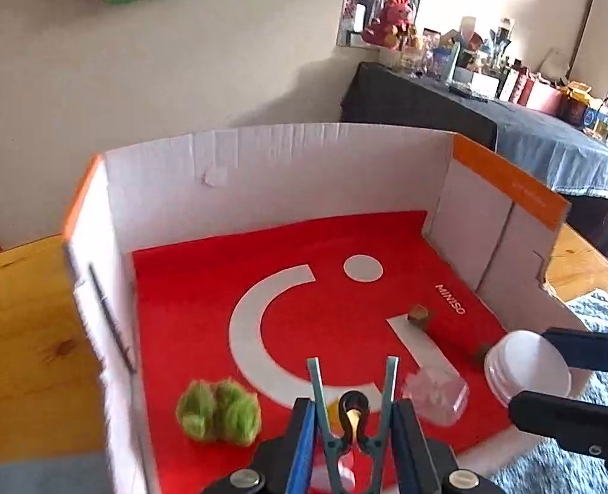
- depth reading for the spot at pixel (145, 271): 26.1 centimeters
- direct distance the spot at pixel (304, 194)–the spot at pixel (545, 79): 177.3 centimeters
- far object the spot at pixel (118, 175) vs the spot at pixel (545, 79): the spot at pixel (545, 79)
